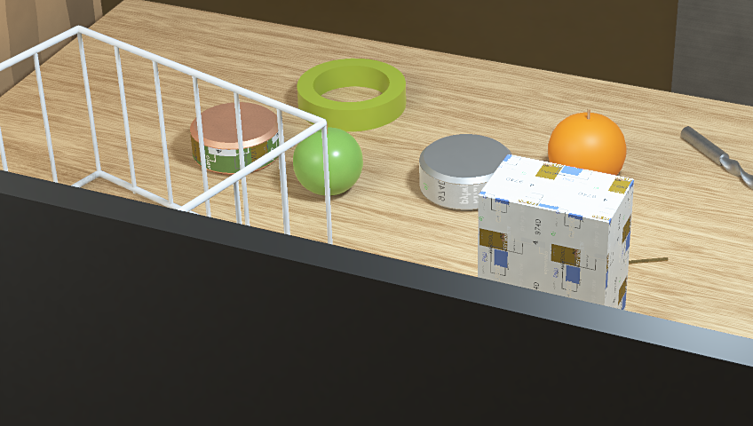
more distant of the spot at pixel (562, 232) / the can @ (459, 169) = the can @ (459, 169)
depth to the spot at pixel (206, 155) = 151 cm
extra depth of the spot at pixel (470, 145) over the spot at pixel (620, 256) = 28 cm
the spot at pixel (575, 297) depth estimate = 120 cm
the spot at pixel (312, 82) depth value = 162 cm
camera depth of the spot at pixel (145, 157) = 155 cm
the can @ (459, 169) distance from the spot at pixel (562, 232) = 29 cm
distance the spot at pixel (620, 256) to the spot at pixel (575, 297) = 5 cm
